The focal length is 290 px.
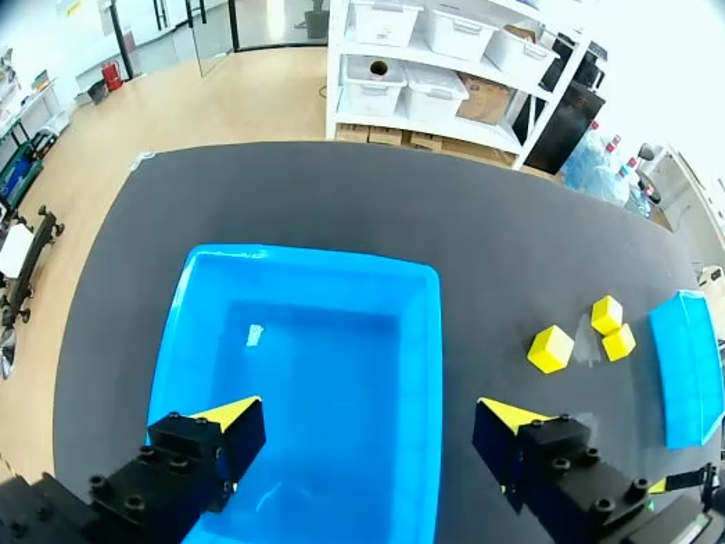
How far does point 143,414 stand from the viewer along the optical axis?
0.594ft

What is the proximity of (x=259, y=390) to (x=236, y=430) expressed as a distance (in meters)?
0.14

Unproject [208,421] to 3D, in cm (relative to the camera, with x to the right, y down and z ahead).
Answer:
(-5.0, 4.6, 7.5)

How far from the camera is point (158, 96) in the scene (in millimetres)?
1706

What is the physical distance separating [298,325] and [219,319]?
0.07 m

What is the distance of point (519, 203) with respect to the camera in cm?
33.9

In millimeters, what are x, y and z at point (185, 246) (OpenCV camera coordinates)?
(-183, -30, 261)

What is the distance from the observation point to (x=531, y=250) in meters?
0.30

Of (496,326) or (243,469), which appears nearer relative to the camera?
(243,469)

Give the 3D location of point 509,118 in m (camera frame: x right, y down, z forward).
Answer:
(0.960, -1.042, 1.572)

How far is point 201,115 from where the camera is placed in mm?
1539

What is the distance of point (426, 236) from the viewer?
291 millimetres

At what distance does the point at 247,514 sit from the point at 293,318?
0.17 meters

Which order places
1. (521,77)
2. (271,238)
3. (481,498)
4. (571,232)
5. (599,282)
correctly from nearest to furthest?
(481,498)
(271,238)
(599,282)
(571,232)
(521,77)

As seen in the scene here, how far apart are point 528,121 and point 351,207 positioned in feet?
5.76

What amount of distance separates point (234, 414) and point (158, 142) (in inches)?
79.53

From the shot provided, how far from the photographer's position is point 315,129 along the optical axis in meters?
1.50

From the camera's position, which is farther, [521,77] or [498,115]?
[498,115]

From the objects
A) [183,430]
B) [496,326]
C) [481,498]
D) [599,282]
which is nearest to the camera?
[183,430]

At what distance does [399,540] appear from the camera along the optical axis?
139 millimetres

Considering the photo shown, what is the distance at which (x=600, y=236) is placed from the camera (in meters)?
0.34

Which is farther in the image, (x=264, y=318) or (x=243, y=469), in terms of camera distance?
(x=264, y=318)

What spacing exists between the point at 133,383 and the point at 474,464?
31.0 cm
